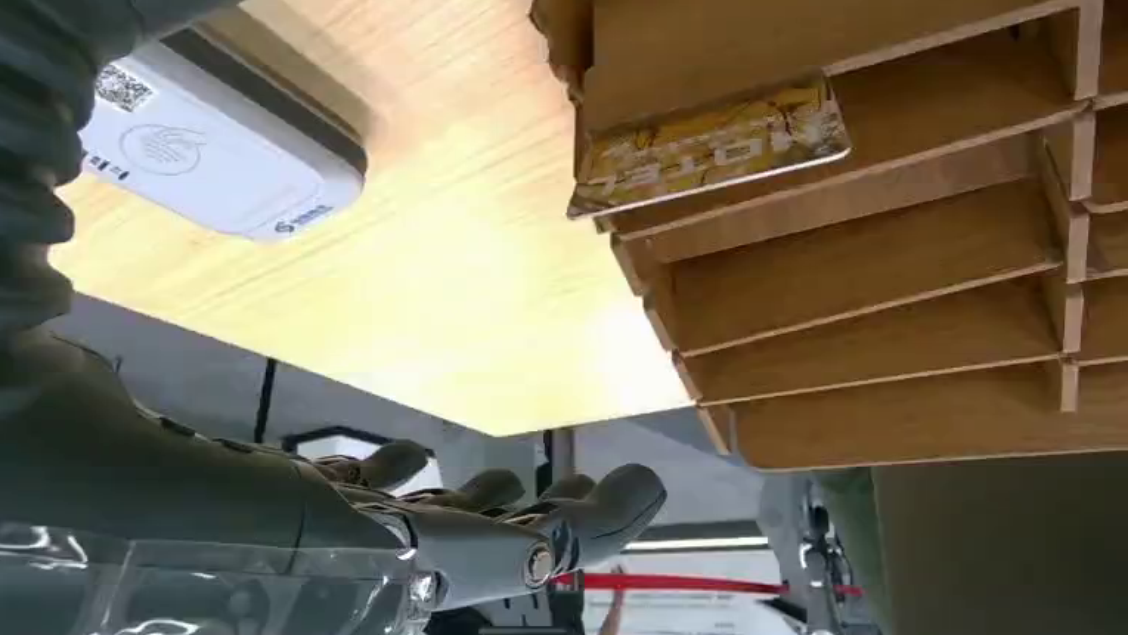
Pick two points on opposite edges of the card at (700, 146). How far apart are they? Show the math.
Actual span ≈ 5.5 cm
Edges: (575, 176), (842, 113)
Span in pixels = sqrt((842 - 575)^2 + (176 - 113)^2) = 274 px
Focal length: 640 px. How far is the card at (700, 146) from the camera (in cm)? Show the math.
Distance from the camera = focal length * actual span / span in pixels = 640 * 5.5 / 274 = 12.8 cm
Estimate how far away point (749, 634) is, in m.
6.462
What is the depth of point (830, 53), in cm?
13.3
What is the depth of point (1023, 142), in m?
0.155
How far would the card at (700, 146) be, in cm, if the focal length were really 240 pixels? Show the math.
Distance from the camera = focal length * actual span / span in pixels = 240 * 5.5 / 274 = 4.8 cm
